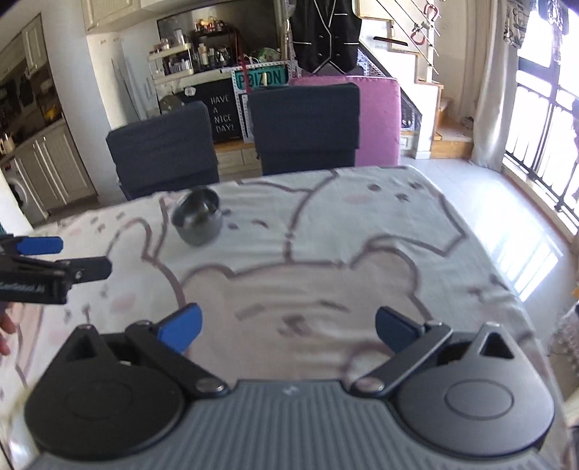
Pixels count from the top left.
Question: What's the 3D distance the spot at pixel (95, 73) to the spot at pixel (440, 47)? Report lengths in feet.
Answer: 9.9

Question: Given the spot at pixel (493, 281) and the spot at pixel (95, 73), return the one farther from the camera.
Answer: spot at pixel (95, 73)

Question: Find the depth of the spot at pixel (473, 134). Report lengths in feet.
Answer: 6.4

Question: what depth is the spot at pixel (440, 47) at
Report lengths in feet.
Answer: 5.7

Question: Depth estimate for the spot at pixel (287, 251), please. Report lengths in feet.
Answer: 1.3

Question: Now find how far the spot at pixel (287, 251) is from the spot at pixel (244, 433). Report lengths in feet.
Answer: 1.1

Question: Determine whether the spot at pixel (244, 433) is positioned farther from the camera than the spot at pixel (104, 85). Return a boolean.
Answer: False

